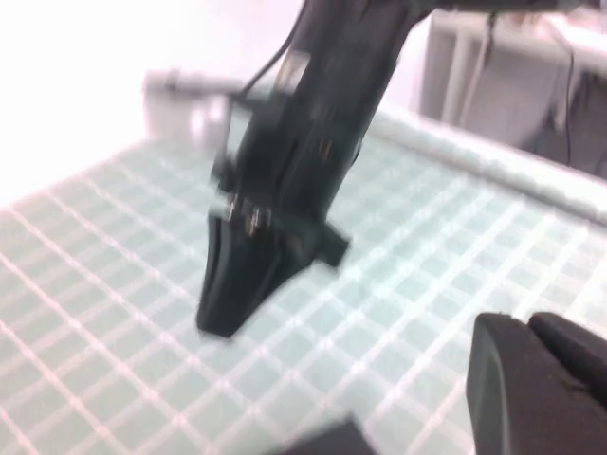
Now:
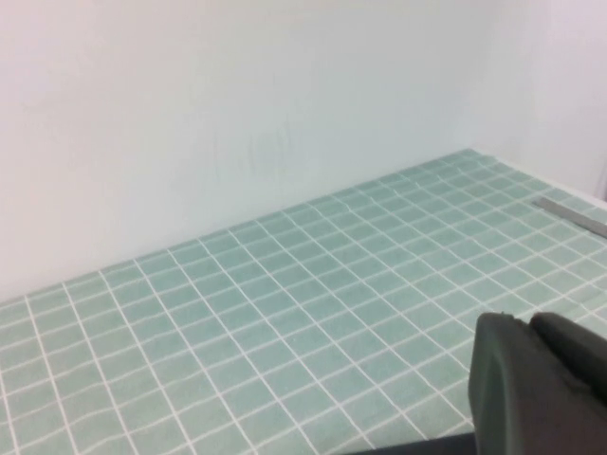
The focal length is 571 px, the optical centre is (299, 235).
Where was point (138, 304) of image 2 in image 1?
out of view
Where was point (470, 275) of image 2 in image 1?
hidden
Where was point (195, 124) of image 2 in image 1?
out of view
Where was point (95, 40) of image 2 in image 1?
out of view
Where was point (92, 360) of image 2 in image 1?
out of view
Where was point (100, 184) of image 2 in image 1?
out of view
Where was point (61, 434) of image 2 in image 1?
out of view
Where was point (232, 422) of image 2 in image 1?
out of view
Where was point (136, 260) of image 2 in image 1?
out of view
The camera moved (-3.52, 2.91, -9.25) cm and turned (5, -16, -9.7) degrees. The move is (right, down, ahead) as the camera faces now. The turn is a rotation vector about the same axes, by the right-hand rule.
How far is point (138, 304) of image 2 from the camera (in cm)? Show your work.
In image 1: out of view, so can't triangulate
Depth by eye ≈ 62.9 cm
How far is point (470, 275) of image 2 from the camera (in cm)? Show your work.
In image 1: hidden, so can't triangulate
Depth by eye ≈ 64.0 cm
